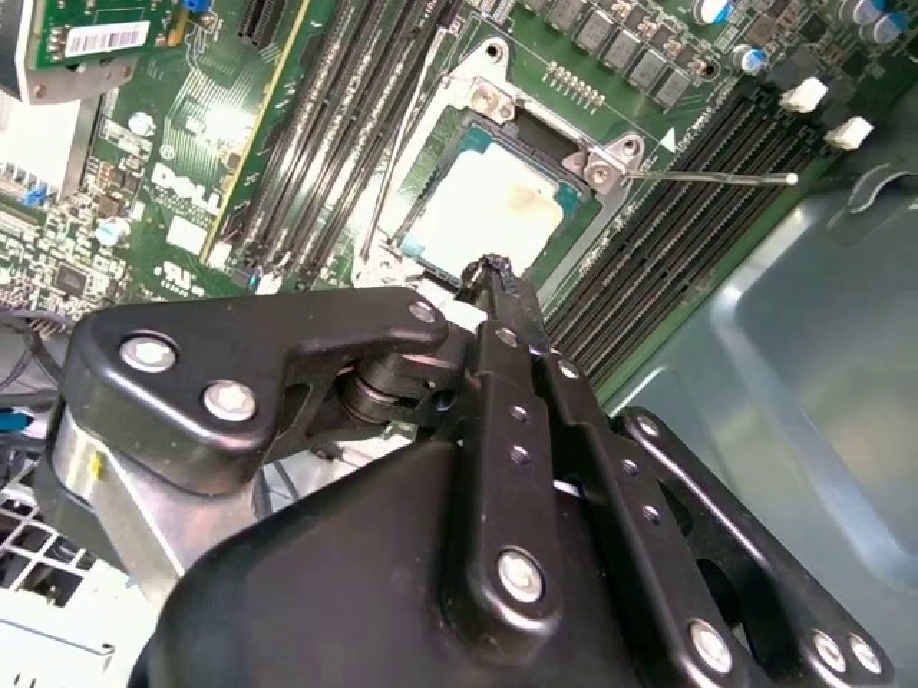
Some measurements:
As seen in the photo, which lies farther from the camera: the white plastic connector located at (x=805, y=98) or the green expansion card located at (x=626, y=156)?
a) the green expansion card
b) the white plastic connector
a) the green expansion card
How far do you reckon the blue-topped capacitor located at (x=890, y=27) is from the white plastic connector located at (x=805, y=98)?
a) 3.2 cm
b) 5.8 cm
a) 3.2 cm
